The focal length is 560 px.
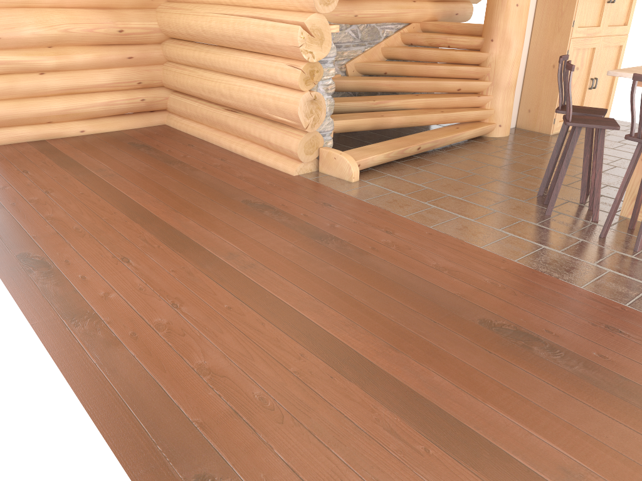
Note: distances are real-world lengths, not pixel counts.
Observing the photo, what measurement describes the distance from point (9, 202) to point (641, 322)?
514cm

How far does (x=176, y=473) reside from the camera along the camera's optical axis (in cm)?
228

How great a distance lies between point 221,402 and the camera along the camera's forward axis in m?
2.68

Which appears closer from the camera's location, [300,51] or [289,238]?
[289,238]

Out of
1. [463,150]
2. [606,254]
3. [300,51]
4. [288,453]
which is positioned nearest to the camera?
[288,453]

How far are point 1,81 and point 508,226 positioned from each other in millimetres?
5973

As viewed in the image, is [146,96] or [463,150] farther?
[146,96]

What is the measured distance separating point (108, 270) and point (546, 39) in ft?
22.1

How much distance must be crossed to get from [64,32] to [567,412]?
22.4ft

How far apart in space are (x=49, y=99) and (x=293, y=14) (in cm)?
352

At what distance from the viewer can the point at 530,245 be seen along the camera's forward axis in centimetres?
445

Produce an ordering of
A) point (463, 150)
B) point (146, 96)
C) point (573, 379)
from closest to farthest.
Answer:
point (573, 379) → point (463, 150) → point (146, 96)

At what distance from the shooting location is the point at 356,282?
381 cm

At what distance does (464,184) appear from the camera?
19.2 ft

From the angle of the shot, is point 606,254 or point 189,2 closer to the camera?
point 606,254

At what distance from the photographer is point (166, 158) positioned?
21.2ft

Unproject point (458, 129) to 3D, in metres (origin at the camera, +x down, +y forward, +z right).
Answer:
(-1.47, 7.34, 1.82)

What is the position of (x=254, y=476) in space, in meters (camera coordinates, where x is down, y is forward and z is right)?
(0.97, 2.28, -0.27)

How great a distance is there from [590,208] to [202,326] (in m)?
3.86

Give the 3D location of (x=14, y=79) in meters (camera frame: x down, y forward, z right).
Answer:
(-1.94, 6.69, -3.69)

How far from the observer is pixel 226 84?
21.7 feet

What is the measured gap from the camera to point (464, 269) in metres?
4.03

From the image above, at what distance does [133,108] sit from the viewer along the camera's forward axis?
25.3 ft
